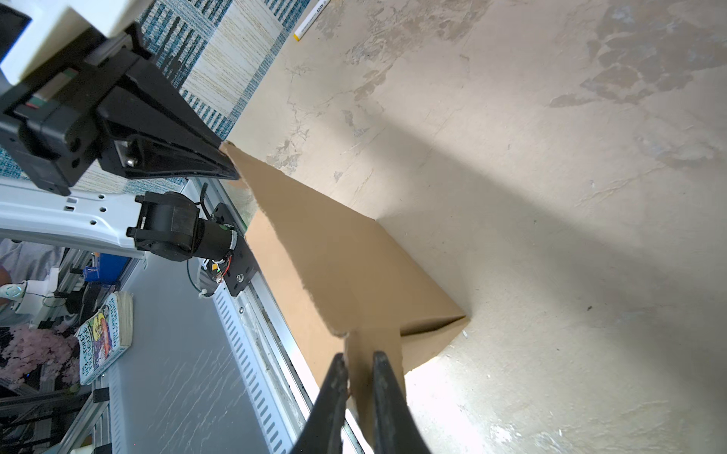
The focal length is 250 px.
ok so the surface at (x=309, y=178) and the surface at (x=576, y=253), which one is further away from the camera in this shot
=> the surface at (x=309, y=178)
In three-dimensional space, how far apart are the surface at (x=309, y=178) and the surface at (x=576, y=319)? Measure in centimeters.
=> 36.6 cm
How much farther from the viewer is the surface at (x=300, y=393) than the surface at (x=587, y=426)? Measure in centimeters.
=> 13.9 cm
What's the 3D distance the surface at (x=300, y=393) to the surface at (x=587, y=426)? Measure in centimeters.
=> 28.9 cm
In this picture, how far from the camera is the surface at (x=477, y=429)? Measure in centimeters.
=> 22.4 cm
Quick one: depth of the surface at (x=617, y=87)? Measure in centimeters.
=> 23.4 cm
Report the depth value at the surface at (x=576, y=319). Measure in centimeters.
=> 20.8 cm
